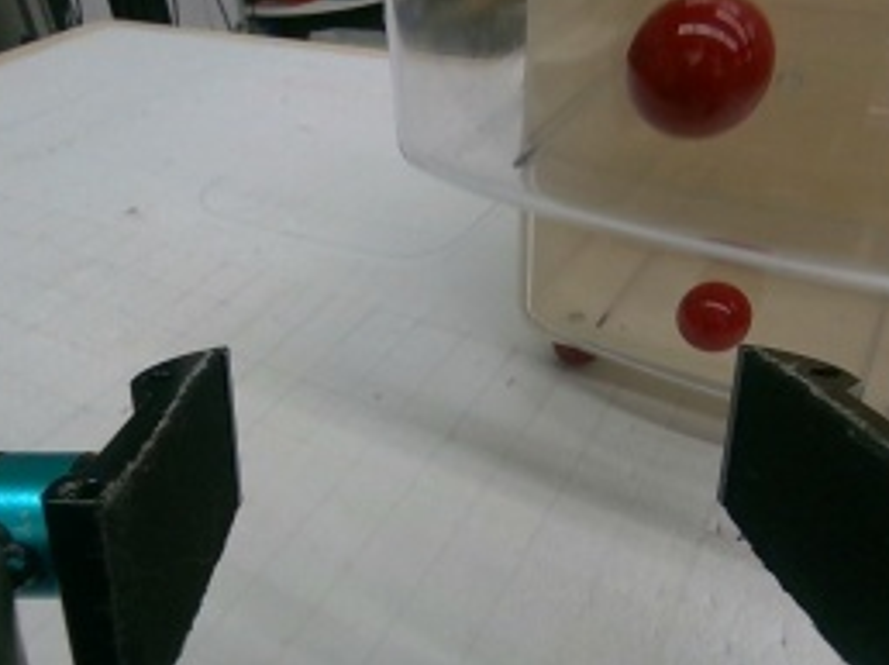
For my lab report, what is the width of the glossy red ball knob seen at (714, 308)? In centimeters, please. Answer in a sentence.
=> The glossy red ball knob seen at (714, 308) has a width of 1.6 centimeters.
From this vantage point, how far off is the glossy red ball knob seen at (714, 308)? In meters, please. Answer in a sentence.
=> From the lens, the glossy red ball knob seen at (714, 308) is about 0.178 meters away.
